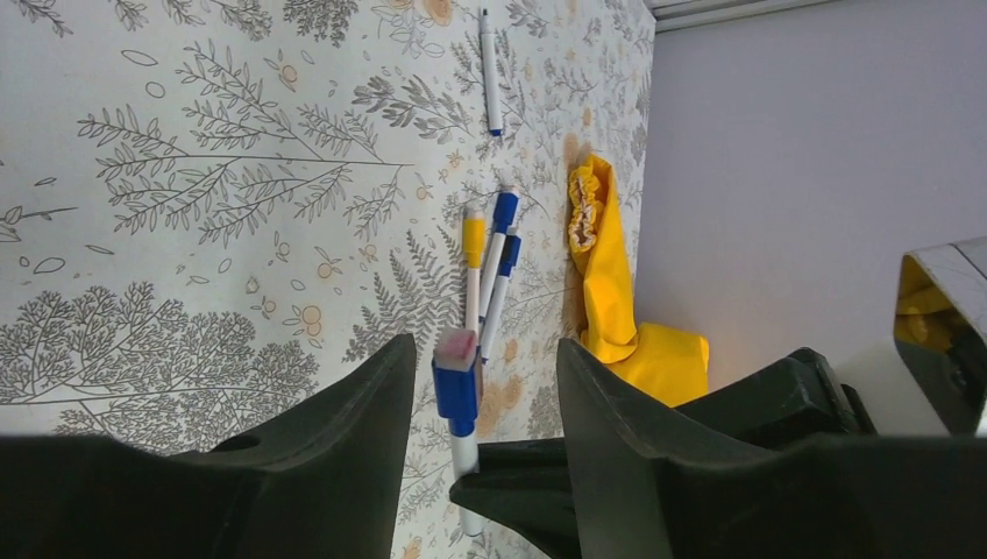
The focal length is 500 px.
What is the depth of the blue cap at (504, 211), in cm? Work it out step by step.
Actual size ≈ 3.4 cm
Opposite edges: (500, 232), (509, 191)
Size in pixels = sqrt((509 - 500)^2 + (232 - 191)^2) = 42 px
Depth = focal length * actual size / size in pixels = 500 * 3.4 / 42 = 40.5 cm
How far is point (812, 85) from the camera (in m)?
0.642
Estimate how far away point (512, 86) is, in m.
0.402
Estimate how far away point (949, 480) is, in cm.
3.2
